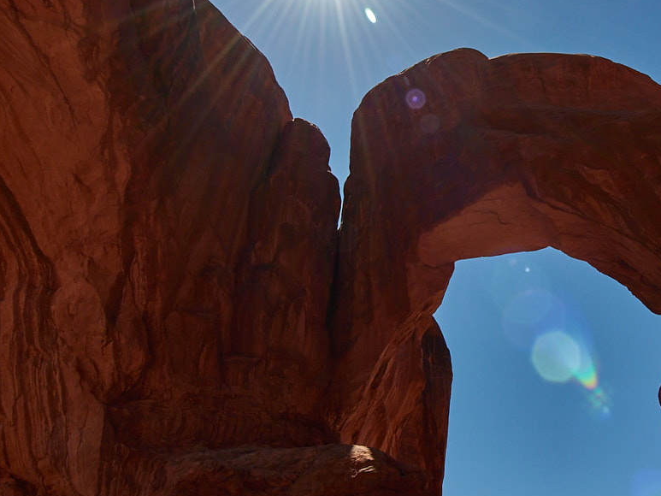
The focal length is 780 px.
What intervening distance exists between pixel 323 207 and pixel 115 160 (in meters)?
7.52

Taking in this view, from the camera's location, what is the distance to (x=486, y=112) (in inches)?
867

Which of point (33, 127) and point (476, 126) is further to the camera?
point (476, 126)

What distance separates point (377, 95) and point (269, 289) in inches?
300

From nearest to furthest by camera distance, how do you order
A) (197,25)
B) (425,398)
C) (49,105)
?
(49,105) < (197,25) < (425,398)

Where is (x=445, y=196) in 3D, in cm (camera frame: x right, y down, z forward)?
(324, -145, 2171)

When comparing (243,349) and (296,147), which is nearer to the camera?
(243,349)

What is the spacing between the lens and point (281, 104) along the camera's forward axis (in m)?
25.6

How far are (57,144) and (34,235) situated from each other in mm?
2068

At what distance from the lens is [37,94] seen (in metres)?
17.5

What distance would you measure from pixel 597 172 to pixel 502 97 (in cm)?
466

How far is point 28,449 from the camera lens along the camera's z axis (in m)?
17.1

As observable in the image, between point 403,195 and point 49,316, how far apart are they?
9927 mm

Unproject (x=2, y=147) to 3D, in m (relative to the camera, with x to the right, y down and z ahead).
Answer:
(-6.92, -2.21, 17.97)

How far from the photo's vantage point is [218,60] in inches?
887

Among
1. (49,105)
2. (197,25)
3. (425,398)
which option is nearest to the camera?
(49,105)

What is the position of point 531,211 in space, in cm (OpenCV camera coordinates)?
(557, -100, 2122)

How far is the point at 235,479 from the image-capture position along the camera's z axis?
51.6 ft

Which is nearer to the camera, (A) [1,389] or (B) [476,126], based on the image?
(A) [1,389]

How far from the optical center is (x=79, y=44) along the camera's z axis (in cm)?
1714

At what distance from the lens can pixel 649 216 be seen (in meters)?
18.3

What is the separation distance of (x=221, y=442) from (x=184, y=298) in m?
3.56

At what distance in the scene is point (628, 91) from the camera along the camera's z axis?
2256cm
